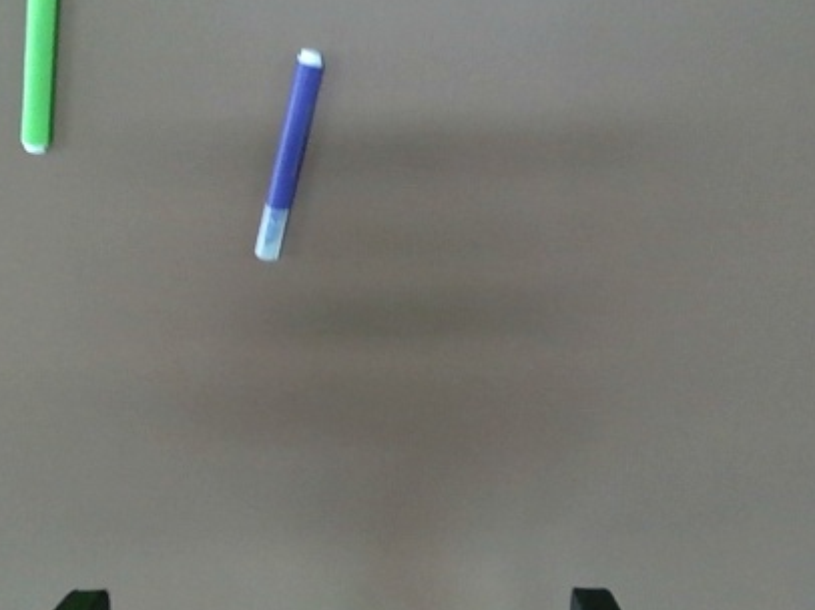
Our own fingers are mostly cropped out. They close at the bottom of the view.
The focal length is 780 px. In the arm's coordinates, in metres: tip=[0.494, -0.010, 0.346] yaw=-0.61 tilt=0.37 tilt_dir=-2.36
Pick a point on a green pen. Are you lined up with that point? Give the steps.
Green pen: pixel (41, 33)
Spot straight below the gripper: (411, 168)
Gap right in the image ≈ -0.215 m
Gap up in the image ≈ 0.084 m
Image right, in the arm's axes = (cos(yaw), sin(yaw)) = (cos(-0.61), sin(-0.61)) = (0.820, -0.573)
Image up, in the arm's axes = (-sin(yaw), cos(yaw)) = (0.573, 0.820)
Move = gap right * image right + gap up * image up = -0.215 * (0.820, -0.573) + 0.084 * (0.573, 0.820) = (-0.128, 0.192) m
New position = tip + move = (0.494, -0.010) + (-0.128, 0.192) = (0.366, 0.182) m
Length of the move = sqrt((-0.128)^2 + 0.192^2) = 0.231 m
Lined up (within 0.02 m)? 0.231 >= 0.02, so no
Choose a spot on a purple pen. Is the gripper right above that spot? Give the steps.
Purple pen: pixel (288, 155)
Spot straight below the gripper: (411, 168)
Gap right in the image ≈ -0.074 m
Gap up in the image ≈ 0.010 m
Image right, in the arm's axes = (cos(yaw), sin(yaw)) = (cos(-0.61), sin(-0.61)) = (0.820, -0.573)
Image up, in the arm's axes = (-sin(yaw), cos(yaw)) = (0.573, 0.820)
Move = gap right * image right + gap up * image up = -0.074 * (0.820, -0.573) + 0.010 * (0.573, 0.820) = (-0.055, 0.051) m
New position = tip + move = (0.494, -0.010) + (-0.055, 0.051) = (0.439, 0.041) m
Length of the move = sqrt((-0.055)^2 + 0.051^2) = 0.075 m
Lined up (within 0.02 m)? 0.075 >= 0.02, so no
